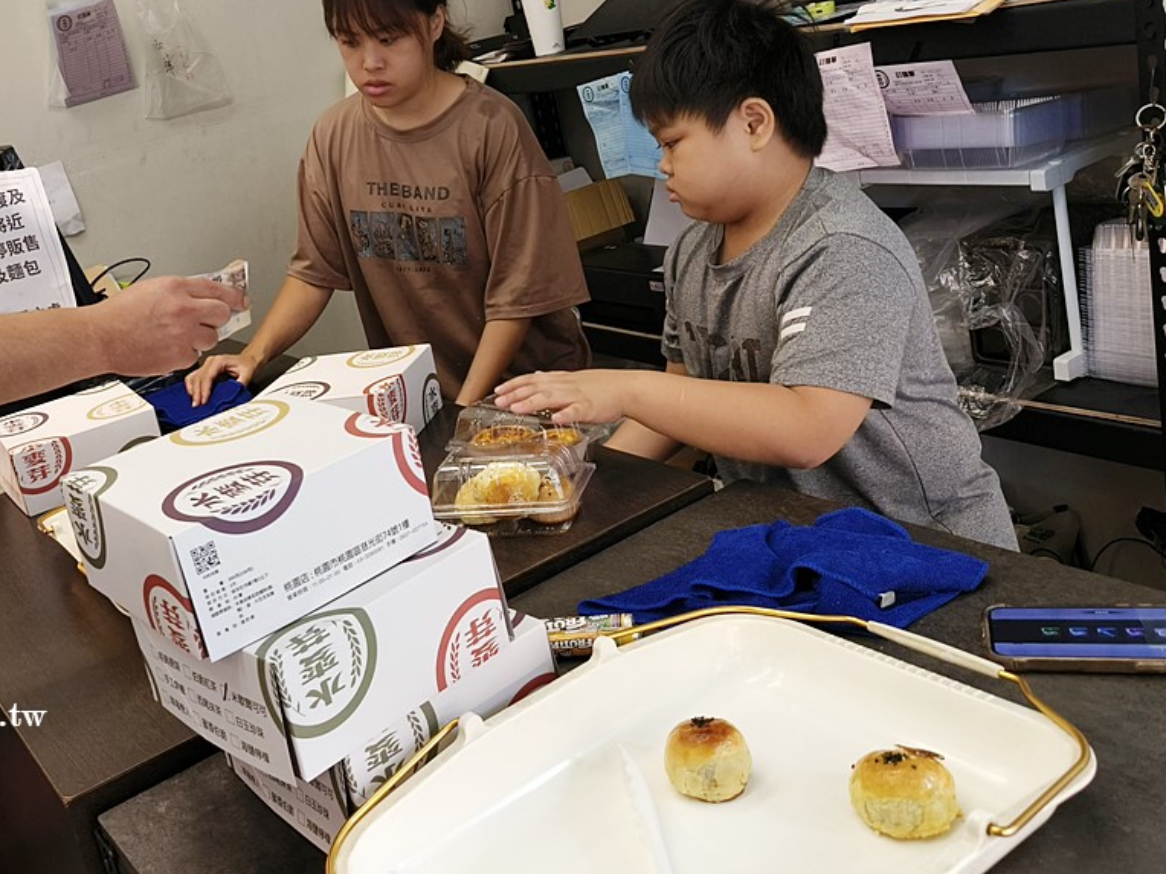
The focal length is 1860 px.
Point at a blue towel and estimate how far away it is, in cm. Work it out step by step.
Pixel: (809, 572)
Endpoints: (579, 607), (985, 563)
Size in pixels = √((985 − 579)² + (607 − 563)²) = 408 px
Physical size ≈ 28.1 cm
Depth = focal length × physical size ÷ size in pixels = 1860 × 28.1 ÷ 408 = 128.1 cm
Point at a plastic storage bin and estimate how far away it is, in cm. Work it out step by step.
Pixel: (1012, 127)
Endpoints: (896, 147), (1133, 109)
Size in pixels = √((1133 − 896)² + (147 − 109)²) = 240 px
Physical size ≈ 26.2 cm
Depth = focal length × physical size ÷ size in pixels = 1860 × 26.2 ÷ 240 = 203.1 cm
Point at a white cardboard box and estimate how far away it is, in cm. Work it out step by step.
Pixel: (354, 664)
Endpoints: (183, 720), (521, 616)
Size in pixels = √((521 − 183)² + (720 − 616)²) = 354 px
Physical size ≈ 21.0 cm
Depth = focal length × physical size ÷ size in pixels = 1860 × 21.0 ÷ 354 = 110.3 cm
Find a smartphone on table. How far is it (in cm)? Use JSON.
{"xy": [1116, 639], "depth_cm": 115.6}
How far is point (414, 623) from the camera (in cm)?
110.8
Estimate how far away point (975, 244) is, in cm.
214.2
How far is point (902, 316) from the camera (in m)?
1.577
